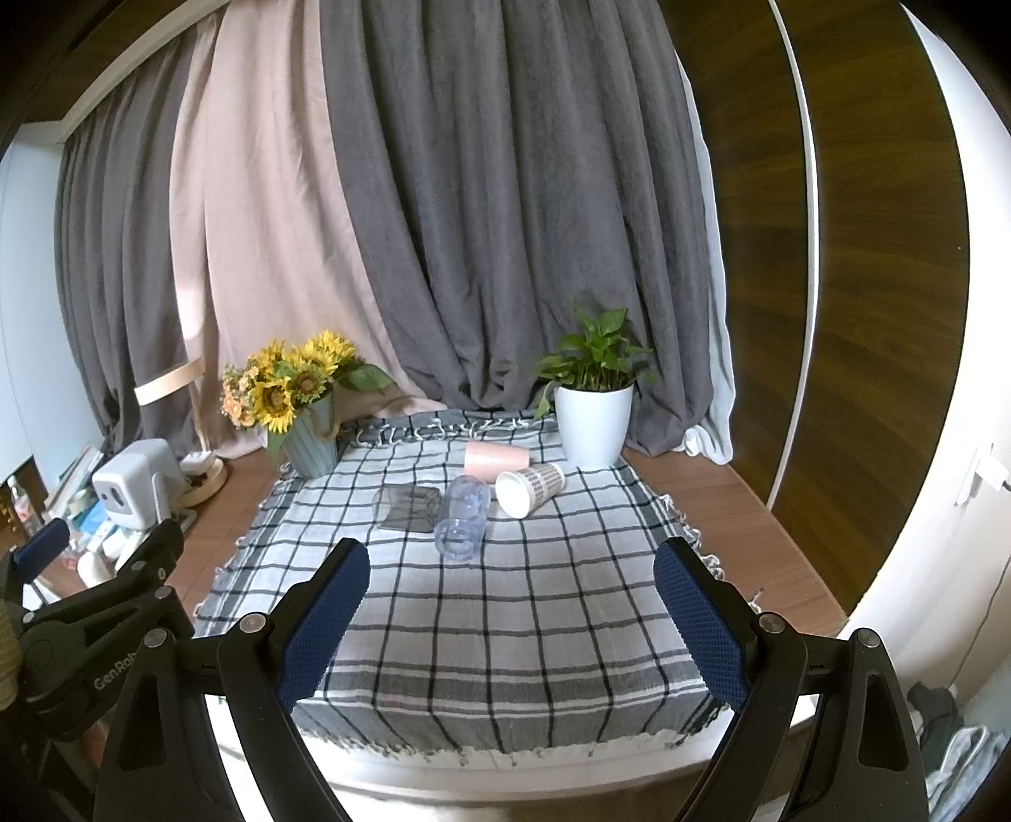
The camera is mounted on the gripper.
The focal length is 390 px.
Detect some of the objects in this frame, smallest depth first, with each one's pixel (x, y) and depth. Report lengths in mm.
1. plaid tablecloth: [559, 631]; 393 mm
2. clear plastic bottle: [460, 528]; 491 mm
3. sunflower bouquet vase: [285, 389]; 549 mm
4. gray curtain: [505, 166]; 557 mm
5. white patterned cup: [519, 493]; 569 mm
6. pink cup: [484, 461]; 637 mm
7. white desk lamp: [206, 473]; 685 mm
8. green plant white pot: [313, 456]; 691 mm

